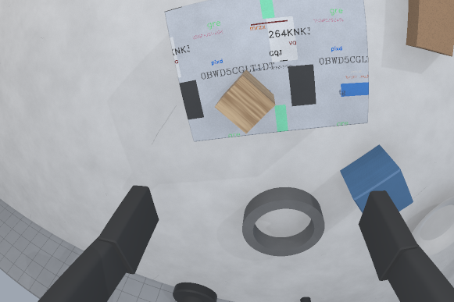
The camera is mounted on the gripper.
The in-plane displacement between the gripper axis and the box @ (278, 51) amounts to 11 millimetres right and 56 millimetres up.
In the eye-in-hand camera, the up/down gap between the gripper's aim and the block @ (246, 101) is 27 millimetres up.
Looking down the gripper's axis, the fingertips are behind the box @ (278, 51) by 94 millimetres.
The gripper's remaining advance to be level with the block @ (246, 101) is 66 millimetres.
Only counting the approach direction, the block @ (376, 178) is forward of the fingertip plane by 103 millimetres.
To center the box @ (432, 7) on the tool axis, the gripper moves 164 millimetres right and 119 millimetres up.
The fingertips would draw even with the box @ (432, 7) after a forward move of 129 millimetres.
